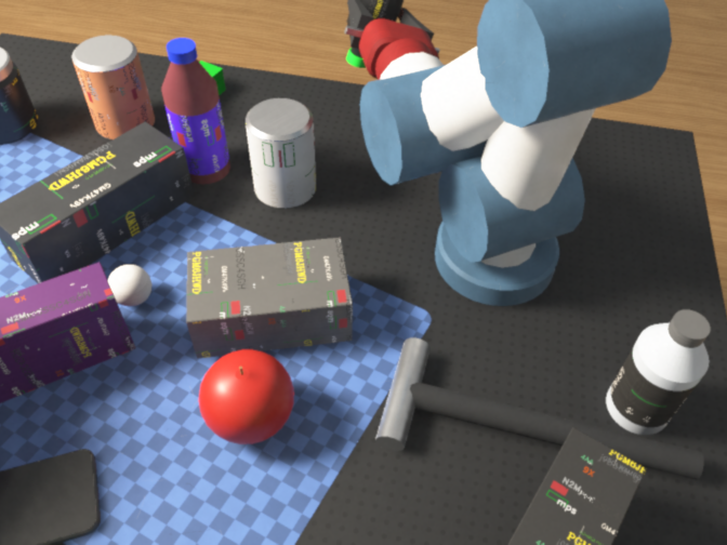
the can seen at [113, 84] depth estimate	0.835 metres
the spot at [239, 275] depth estimate	0.683 metres
the spot at [662, 326] depth estimate	0.591 metres
the bottle seen at [660, 373] depth estimate	0.579 metres
the spot at [347, 253] depth estimate	0.788 metres
the spot at [186, 32] depth estimate	2.383 metres
